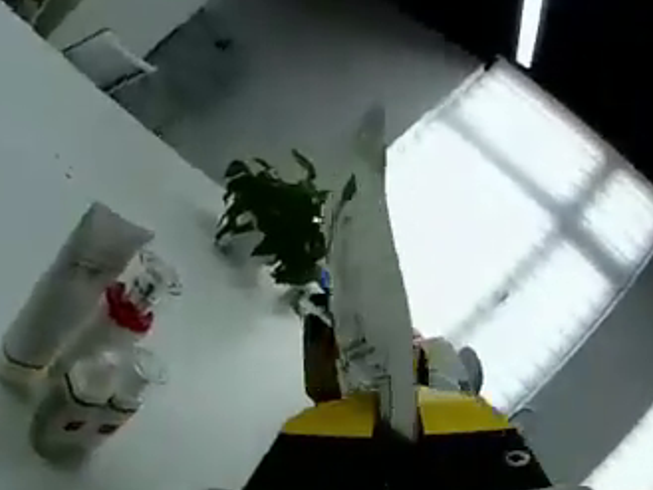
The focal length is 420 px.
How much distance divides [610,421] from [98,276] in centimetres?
274.1

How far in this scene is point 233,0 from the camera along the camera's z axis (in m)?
3.449

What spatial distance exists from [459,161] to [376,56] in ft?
3.533

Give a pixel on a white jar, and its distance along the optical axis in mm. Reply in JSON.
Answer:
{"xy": [84, 409], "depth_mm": 237}

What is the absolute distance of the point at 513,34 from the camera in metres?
2.646

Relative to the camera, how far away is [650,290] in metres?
2.076

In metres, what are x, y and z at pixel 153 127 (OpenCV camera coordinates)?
(-1.511, -0.951, 3.298)

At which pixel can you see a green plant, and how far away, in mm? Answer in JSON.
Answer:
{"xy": [270, 213], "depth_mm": 1055}

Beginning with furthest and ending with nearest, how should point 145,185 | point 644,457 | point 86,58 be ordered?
point 644,457 > point 86,58 > point 145,185

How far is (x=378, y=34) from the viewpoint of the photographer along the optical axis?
9.886 ft

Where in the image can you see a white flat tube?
[370,270]

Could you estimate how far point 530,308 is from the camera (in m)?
2.331

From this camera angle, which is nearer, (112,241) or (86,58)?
(112,241)

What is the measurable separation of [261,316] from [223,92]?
269.5cm

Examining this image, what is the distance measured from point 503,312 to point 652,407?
122.6 centimetres

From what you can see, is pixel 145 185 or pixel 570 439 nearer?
pixel 145 185

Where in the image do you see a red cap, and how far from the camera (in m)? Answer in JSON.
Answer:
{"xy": [131, 306], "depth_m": 0.292}

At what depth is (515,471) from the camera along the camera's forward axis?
2.64 inches

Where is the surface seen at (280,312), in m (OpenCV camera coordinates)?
(-0.130, 0.189, 1.167)

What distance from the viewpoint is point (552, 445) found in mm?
2040

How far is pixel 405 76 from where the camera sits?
9.434ft
